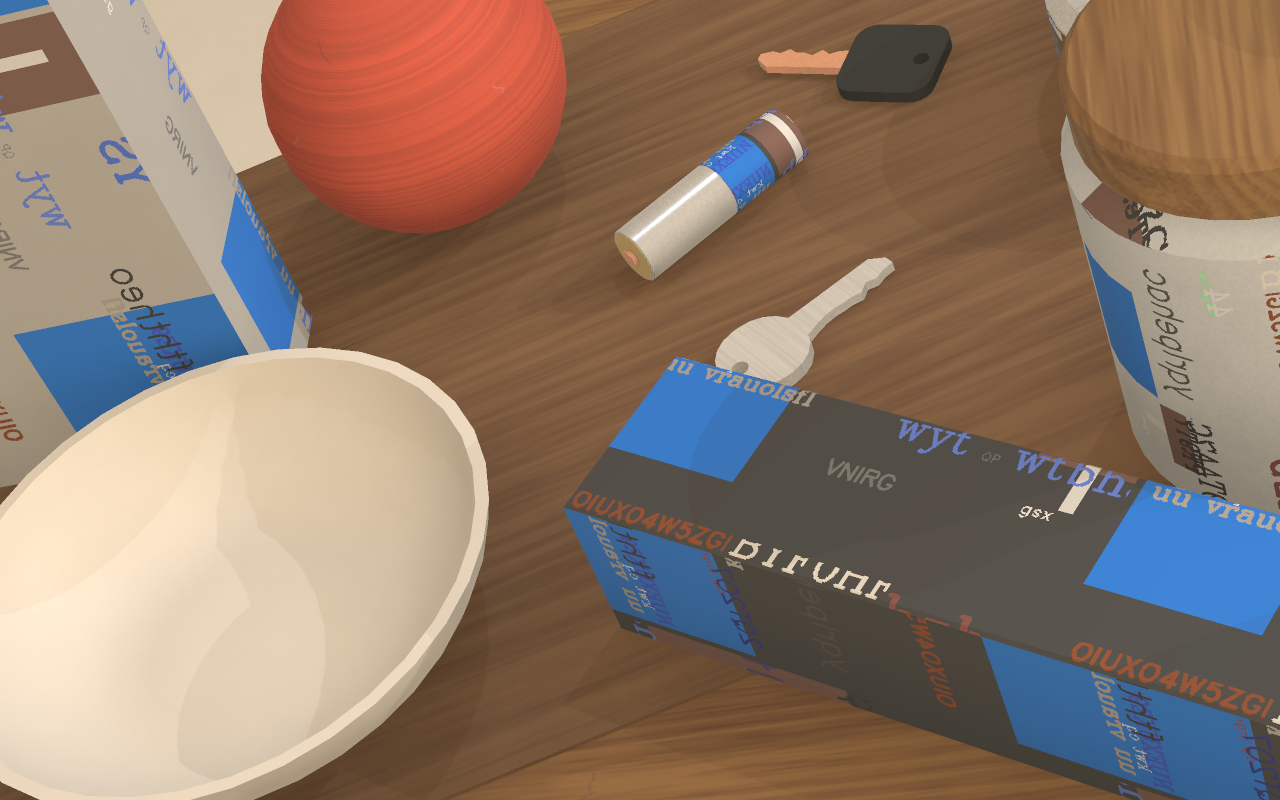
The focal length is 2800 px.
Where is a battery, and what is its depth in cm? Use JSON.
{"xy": [711, 194], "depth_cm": 65.4}
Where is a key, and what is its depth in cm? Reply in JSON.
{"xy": [876, 63], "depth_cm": 68.3}
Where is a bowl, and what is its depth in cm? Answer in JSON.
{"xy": [233, 577], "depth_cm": 62.6}
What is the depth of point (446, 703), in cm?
58.6
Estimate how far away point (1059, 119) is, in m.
0.654
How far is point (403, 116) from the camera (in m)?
0.643
